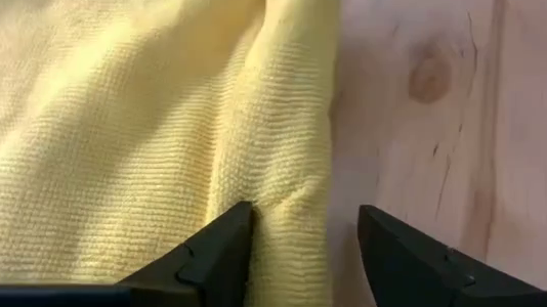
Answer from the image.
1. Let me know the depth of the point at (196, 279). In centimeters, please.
6
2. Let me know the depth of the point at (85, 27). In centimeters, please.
14
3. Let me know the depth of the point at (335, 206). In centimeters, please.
11
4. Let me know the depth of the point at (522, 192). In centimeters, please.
11
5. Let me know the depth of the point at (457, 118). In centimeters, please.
12
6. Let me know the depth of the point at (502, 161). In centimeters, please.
11
